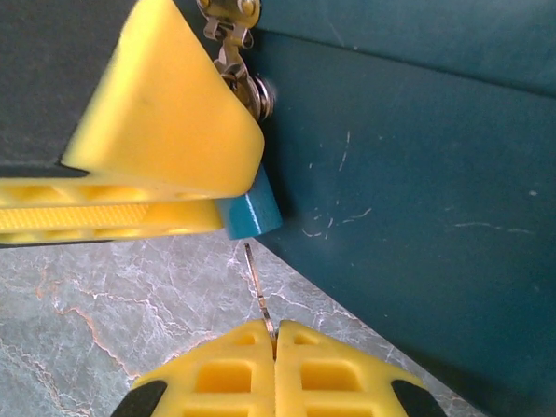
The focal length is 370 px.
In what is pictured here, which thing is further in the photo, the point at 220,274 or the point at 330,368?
the point at 220,274

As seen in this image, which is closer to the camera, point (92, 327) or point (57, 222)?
point (57, 222)

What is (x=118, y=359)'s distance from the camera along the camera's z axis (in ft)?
0.704

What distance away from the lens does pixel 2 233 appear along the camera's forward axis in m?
0.087

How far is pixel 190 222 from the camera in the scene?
3.69 inches

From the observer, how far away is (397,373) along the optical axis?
0.067m

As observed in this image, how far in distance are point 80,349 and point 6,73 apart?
0.763ft

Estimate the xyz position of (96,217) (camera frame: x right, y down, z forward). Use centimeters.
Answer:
(-4.2, 0.2, 8.4)

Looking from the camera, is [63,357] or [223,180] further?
[63,357]

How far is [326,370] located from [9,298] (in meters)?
0.316

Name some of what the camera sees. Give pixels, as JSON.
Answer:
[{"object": "key", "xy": [257, 296]}]

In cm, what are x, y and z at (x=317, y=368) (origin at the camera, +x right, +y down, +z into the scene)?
(0.8, 3.2, 7.3)

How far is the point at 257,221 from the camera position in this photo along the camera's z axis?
8.6 cm

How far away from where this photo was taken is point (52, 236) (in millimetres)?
91

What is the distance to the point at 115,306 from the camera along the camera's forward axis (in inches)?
9.21

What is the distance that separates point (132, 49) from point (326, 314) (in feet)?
0.474

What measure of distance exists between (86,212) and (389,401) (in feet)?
0.238

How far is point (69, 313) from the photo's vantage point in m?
0.251
